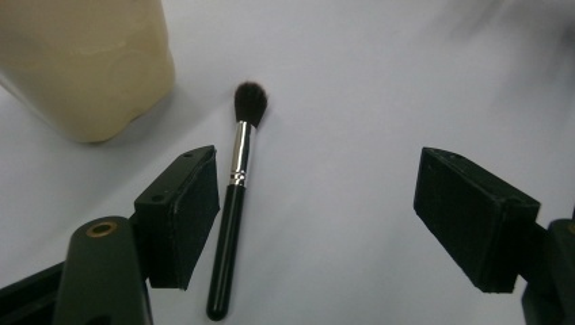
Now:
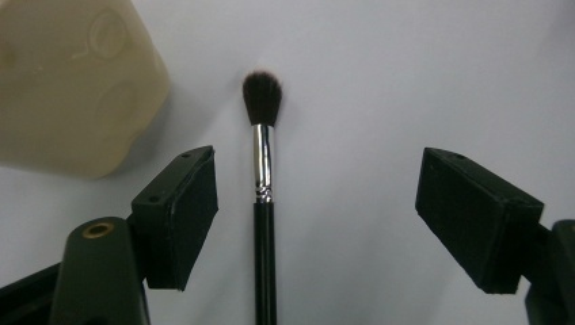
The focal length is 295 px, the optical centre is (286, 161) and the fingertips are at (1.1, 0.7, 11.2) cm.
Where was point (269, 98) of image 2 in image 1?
[255, 104]
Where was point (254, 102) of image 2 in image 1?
[242, 104]
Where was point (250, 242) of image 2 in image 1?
[217, 222]
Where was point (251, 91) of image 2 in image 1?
[241, 97]
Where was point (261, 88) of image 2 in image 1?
[250, 95]
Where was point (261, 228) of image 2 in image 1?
[229, 207]
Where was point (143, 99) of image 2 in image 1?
[149, 79]
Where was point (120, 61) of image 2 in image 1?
[139, 33]
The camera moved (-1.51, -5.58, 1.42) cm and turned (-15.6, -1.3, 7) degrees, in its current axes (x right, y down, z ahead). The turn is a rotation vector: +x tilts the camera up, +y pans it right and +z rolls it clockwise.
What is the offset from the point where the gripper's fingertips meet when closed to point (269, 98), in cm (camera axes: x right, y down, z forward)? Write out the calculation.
Match in image 1: (255, 104)
Lens distortion: small
With the camera's turn undone = (255, 104) rotated by (15.6, 1.3, -7) degrees = (247, 19)
Shift in y = 19 - 98 = -79 px
Pixels from centre = 19 - 161 = -142 px
Depth = (focal length × move down - pixels from centre × move ahead) / shift = (295 × (-5.58) - (-142) × 1.42) / (-79) = (-1646.1 - (-201.64)) / (-79) = -1444.46 / (-79) = 18.3 cm
Right of the camera = (x - centre x) × depth / focal length = (269 - 286) × 18.3 / 295 = -1.1 cm
Down from the camera = (y - centre y) × depth / focal length = (98 - 161) × 18.3 / 295 = -3.9 cm
Offset = (right, down, depth) - fingertips = (-1.1, -3.9, 18.3) - (1.1, 0.7, 11.2) = (-2.2, -4.6, 7.1) cm
Between the fingers? no
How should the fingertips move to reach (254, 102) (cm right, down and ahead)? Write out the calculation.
Match in image 1: (242, 104)
Lens distortion: small
With the camera's turn undone = (242, 104) rotated by (15.6, 1.3, -7) degrees = (233, 21)
Shift in y = 21 - 102 = -81 px
Pixels from centre = 21 - 161 = -140 px
Depth = (focal length × move down - pixels from centre × move ahead) / shift = (295 × (-5.58) - (-140) × 1.42) / (-81) = (-1646.1 - (-198.8)) / (-81) = -1447.3 / (-81) = 17.9 cm
Right of the camera = (x - centre x) × depth / focal length = (254 - 286) × 17.9 / 295 = -1.9 cm
Down from the camera = (y - centre y) × depth / focal length = (102 - 161) × 17.9 / 295 = -3.6 cm
Offset = (right, down, depth) - fingertips = (-1.9, -3.6, 17.9) - (1.1, 0.7, 11.2) = (-3.0, -4.3, 6.7) cm
Between the fingers? no
